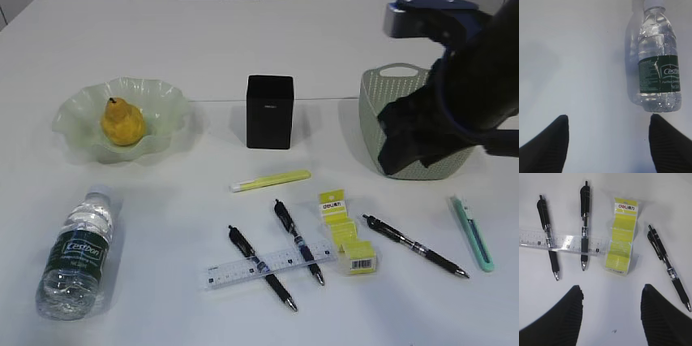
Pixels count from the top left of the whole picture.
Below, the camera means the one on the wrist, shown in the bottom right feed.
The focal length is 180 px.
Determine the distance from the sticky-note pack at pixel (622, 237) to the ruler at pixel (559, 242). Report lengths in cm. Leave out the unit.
10.6
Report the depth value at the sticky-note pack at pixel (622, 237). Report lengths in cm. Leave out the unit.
28.5
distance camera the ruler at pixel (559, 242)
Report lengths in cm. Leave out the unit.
29.9
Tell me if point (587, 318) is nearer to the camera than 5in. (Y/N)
N
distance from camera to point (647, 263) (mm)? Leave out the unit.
287
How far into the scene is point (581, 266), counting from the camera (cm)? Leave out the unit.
30.6
